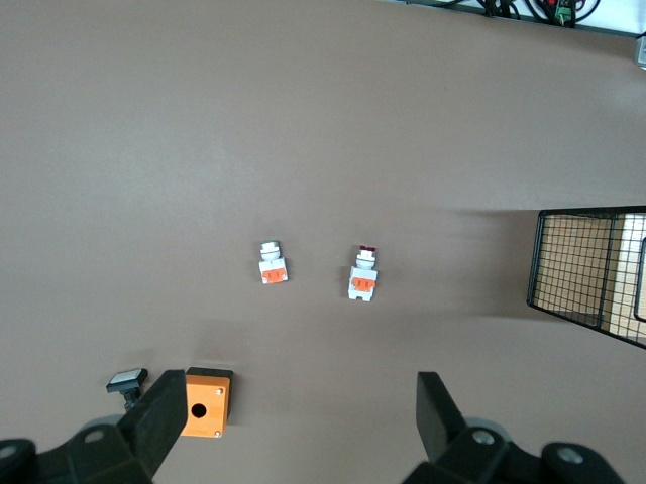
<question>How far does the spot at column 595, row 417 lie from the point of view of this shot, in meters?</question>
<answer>Around 0.660 m.</answer>
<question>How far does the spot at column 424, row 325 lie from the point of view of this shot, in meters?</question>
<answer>Around 0.632 m.</answer>
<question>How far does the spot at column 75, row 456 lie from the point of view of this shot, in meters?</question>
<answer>Around 0.097 m.</answer>
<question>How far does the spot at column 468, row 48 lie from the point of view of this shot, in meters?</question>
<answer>Around 0.605 m.</answer>
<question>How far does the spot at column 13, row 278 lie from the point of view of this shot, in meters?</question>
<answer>Around 0.590 m.</answer>
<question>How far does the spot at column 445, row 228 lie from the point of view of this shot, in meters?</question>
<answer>Around 0.622 m.</answer>
